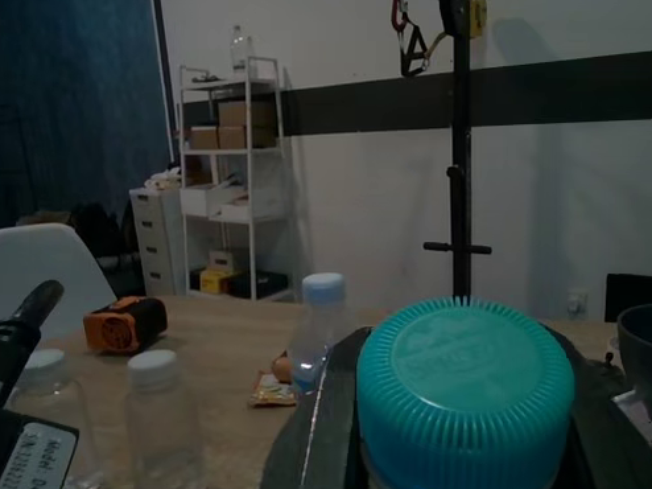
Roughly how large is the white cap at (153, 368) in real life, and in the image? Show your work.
Physical size ~ 3.3 cm
Opposite edges: (153, 350), (153, 389)
Size in the image = 389 - 350 = 39 px
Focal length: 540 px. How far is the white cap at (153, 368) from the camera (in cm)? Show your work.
Depth = focal length * physical size / size in the image = 540 * 3.3 / 39 = 45.7 cm
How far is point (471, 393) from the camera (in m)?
0.065
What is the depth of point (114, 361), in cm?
75.8
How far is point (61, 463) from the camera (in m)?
0.194
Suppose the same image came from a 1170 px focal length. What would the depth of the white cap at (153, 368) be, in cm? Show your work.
Depth = focal length * physical size / size in the image = 1170 * 3.3 / 39 = 99.0 cm
